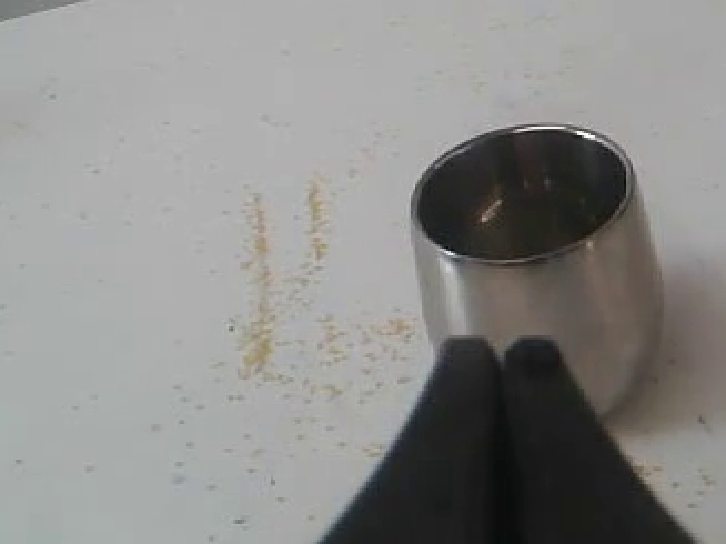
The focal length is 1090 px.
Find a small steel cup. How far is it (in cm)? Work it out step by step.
Location: (529, 229)
Edges: (420, 292), (654, 255)
Span in the image = sqrt((654 - 420)^2 + (292 - 255)^2) = 237 px
True span: about 7.1 cm
Distance = focal length * true span / span in the image = 1090 * 7.1 / 237 = 32.7 cm
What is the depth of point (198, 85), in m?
0.57
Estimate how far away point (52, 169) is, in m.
0.53
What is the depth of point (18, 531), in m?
0.34
